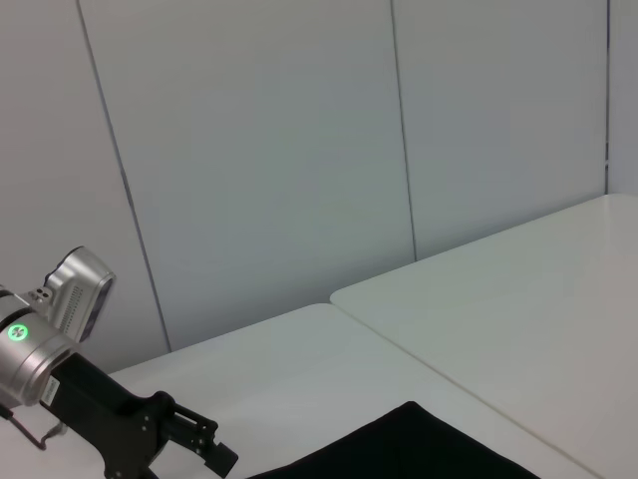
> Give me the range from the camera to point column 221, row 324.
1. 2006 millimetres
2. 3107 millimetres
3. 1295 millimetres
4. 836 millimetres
4
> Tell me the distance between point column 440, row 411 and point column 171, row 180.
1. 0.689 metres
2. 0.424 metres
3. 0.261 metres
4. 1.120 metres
2
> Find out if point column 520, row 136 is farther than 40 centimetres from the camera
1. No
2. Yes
2
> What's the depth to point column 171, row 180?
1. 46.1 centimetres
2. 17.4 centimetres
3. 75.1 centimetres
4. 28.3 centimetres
3
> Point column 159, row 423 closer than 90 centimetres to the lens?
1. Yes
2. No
1
